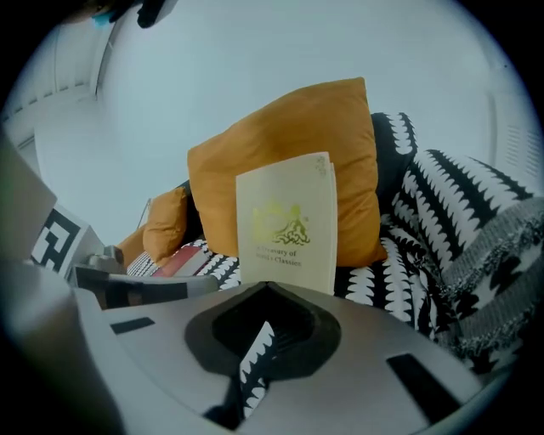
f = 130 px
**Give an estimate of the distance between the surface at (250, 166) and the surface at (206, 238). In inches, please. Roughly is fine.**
11

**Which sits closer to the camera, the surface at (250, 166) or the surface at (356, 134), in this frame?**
surface at (356, 134)

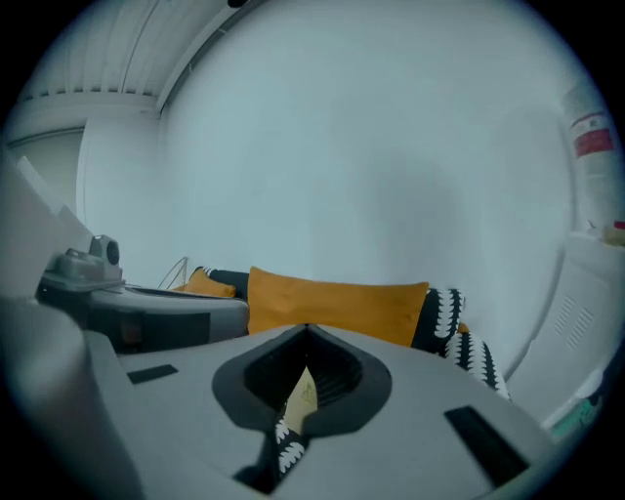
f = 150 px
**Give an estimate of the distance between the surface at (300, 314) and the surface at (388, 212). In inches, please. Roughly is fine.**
15

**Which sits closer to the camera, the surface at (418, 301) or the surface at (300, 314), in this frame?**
surface at (418, 301)

